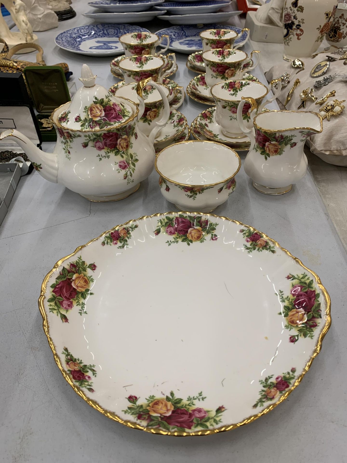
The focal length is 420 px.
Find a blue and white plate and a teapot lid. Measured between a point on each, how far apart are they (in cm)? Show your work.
Blue and white plate: pixel (96, 39), depth ≈ 107.8 cm
Teapot lid: pixel (94, 107), depth ≈ 51.0 cm
Offset across the image ≈ 36.0 cm
Depth offset = 107.8 - 51.0 = 56.8 cm
Straight-line distance = √(offset across the image² + depth offset²) = √(36.0² + 56.8²) = 67.2 cm
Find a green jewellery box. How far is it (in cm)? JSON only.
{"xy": [46, 94], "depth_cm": 69.2}
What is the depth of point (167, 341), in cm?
43.8
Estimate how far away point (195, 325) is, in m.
0.451
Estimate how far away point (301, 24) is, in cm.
90.4
